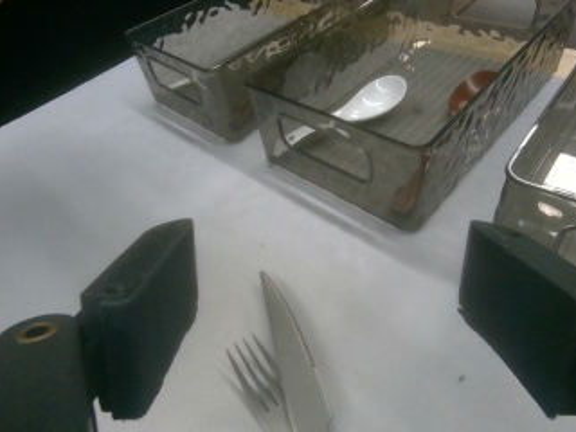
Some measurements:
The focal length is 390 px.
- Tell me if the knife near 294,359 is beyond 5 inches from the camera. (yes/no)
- Yes.
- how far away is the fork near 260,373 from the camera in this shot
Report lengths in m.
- 0.223 metres.
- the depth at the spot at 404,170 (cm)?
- 23.1 centimetres.
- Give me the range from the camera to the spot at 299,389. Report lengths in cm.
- 20.1 centimetres.
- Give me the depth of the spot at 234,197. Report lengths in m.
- 0.326 metres.
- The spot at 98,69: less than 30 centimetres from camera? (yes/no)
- No.
